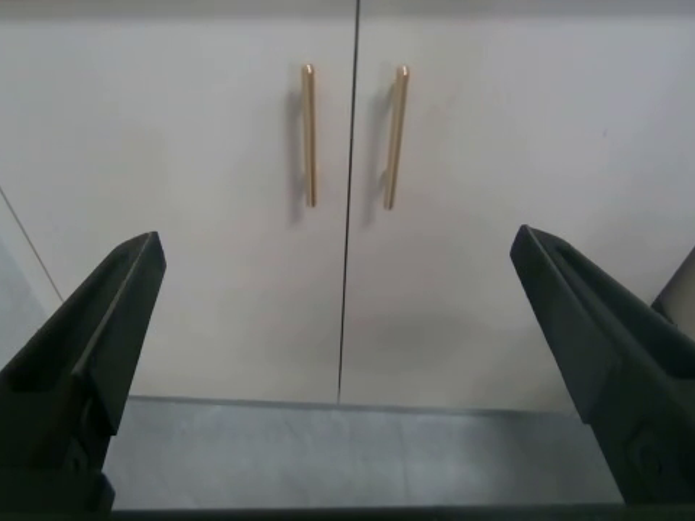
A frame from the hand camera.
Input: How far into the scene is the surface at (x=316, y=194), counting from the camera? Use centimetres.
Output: 55.0 centimetres
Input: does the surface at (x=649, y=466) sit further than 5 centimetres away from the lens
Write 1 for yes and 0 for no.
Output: 1
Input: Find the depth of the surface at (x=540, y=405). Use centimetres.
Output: 90.0 centimetres
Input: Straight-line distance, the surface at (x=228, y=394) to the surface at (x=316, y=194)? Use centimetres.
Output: 50.8 centimetres
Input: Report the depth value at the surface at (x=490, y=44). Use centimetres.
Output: 46.4 centimetres
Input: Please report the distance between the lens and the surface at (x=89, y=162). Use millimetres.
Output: 541 millimetres
